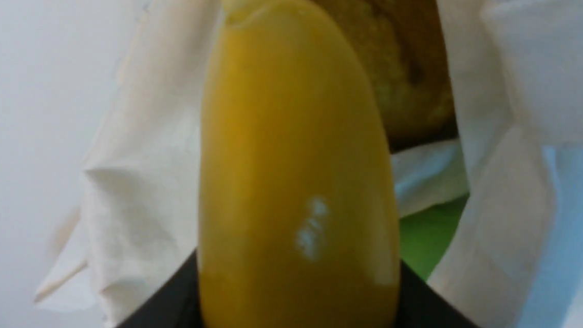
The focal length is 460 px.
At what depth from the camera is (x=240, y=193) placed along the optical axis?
7.7 centimetres

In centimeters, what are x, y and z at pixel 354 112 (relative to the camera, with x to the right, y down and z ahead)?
(1.1, -0.9, 8.0)

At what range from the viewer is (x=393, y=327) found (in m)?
0.088

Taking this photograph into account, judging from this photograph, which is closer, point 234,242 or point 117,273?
point 234,242

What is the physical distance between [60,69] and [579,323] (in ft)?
0.992

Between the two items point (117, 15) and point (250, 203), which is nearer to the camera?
point (250, 203)

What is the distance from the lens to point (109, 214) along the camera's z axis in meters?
0.235

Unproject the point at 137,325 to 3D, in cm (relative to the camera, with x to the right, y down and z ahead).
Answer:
(-2.6, 2.8, 7.9)

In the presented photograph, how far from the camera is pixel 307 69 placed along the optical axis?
7.8 cm

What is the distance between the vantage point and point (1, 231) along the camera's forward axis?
0.362 meters

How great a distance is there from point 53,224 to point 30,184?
1.31 inches

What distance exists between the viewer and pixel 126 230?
0.234 metres

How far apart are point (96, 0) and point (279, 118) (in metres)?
0.227

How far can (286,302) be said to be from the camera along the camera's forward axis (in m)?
0.077

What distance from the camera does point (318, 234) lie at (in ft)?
0.253

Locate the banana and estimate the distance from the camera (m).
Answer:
(291,155), 0.076 m
